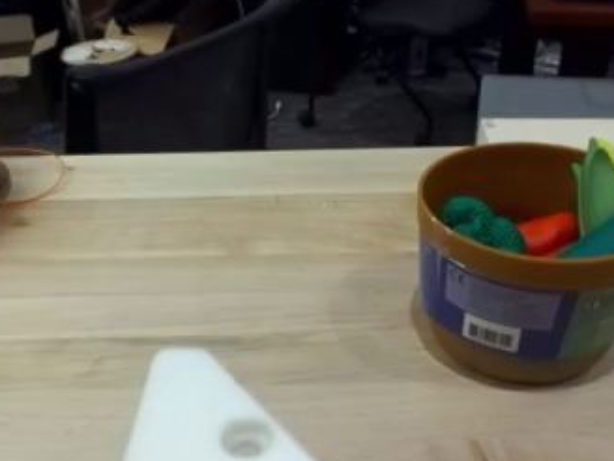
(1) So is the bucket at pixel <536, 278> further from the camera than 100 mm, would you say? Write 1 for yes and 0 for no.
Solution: 1
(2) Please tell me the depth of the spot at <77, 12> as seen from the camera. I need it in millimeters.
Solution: Somewhere near 3053 mm.
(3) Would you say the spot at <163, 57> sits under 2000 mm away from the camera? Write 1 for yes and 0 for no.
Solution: 1
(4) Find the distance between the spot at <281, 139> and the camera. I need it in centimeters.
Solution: Depth: 275.9 cm.
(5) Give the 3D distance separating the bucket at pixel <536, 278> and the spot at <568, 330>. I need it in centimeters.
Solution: Close to 4.2 cm.
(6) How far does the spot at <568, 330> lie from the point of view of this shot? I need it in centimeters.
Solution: 35.7 cm or so.
